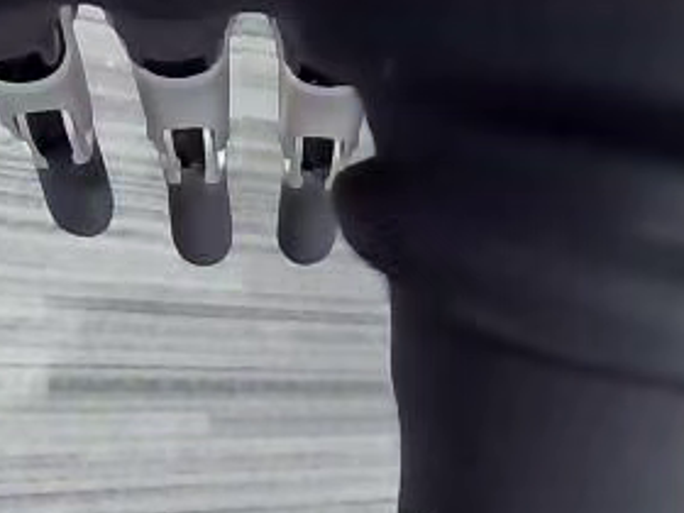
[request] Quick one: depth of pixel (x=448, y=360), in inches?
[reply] approx. 2.5 in
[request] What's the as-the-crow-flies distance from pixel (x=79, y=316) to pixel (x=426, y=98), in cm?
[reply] approx. 64.0 cm
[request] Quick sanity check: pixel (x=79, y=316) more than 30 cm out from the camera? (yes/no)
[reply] yes
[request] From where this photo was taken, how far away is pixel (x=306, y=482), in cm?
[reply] approx. 69.9 cm
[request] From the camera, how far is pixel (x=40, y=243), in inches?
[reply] approx. 25.6 in
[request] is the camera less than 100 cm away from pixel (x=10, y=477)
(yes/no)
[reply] yes
